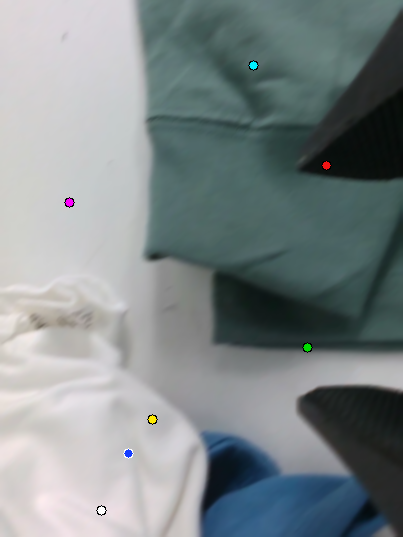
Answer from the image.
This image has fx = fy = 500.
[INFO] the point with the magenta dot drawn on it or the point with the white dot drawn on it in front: the point with the white dot drawn on it
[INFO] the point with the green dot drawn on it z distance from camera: 17.2 cm
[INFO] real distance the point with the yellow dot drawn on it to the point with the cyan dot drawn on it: 13.4 cm
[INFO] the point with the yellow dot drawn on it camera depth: 16.0 cm
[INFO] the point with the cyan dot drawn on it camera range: 19.4 cm
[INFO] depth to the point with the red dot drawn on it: 10.9 cm
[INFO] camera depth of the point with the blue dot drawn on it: 15.0 cm
